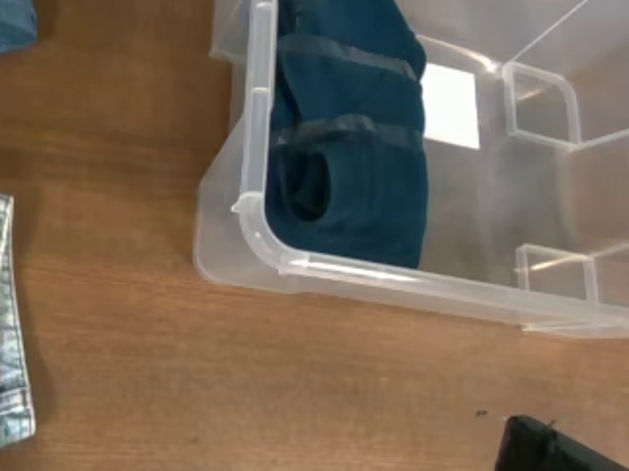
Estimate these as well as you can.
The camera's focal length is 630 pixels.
Operator: What's the distance from my viewpoint to the spot at pixel column 604, row 442, in cm?
Robot: 54.8 centimetres
Operator: The spot at pixel column 386, row 320 and the spot at pixel column 143, row 417: which is further from the camera?
Robot: the spot at pixel column 386, row 320
Operator: Figure out whether the spot at pixel column 608, row 181 or the spot at pixel column 18, row 53 is nearer the camera.
Robot: the spot at pixel column 18, row 53
Operator: At what distance from the camera does the spot at pixel column 598, row 368 appear, in cm?
Robot: 56.6 centimetres
Operator: How far off is the spot at pixel column 499, row 41 from whoever took this picture, in cm?
Robot: 58.0 centimetres
